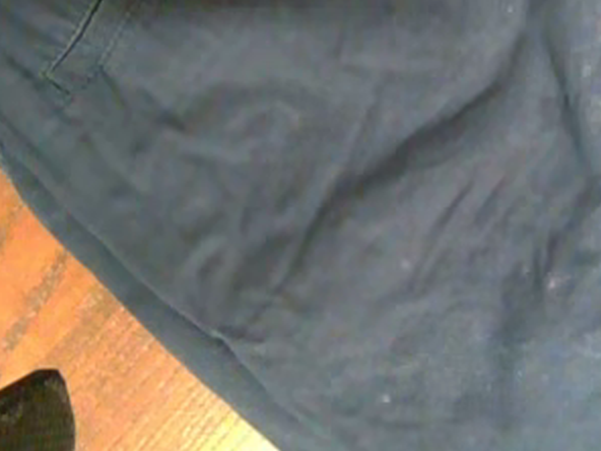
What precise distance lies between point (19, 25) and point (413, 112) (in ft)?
0.483

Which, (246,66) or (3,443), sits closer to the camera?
(3,443)

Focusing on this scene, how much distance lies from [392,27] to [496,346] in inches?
5.01

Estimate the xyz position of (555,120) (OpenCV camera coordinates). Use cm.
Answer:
(9.6, -3.9, 23.5)

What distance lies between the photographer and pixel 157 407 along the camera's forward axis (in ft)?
0.901

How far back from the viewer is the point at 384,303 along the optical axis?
0.822 ft

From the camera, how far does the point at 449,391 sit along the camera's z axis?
254 millimetres

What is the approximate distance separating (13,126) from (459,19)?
17.1 cm

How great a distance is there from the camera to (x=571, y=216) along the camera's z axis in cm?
23.9

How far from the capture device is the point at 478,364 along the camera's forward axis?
0.251 metres

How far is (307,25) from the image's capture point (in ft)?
0.790

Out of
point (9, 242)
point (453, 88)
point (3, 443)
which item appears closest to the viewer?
point (3, 443)

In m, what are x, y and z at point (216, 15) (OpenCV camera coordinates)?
(-0.030, -0.077, 0.243)

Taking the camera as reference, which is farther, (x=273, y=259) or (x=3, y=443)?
(x=273, y=259)

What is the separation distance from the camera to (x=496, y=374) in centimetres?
25.1

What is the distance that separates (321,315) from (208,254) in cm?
4.8

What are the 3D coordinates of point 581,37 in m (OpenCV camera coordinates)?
(0.104, -0.070, 0.229)

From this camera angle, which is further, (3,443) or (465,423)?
(465,423)

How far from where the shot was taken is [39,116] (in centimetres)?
25.7

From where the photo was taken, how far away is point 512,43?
0.763ft

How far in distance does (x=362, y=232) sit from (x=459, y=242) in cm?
3.7

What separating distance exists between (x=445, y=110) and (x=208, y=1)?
9.6 cm

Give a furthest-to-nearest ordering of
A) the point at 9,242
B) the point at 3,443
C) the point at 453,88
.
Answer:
1. the point at 9,242
2. the point at 453,88
3. the point at 3,443
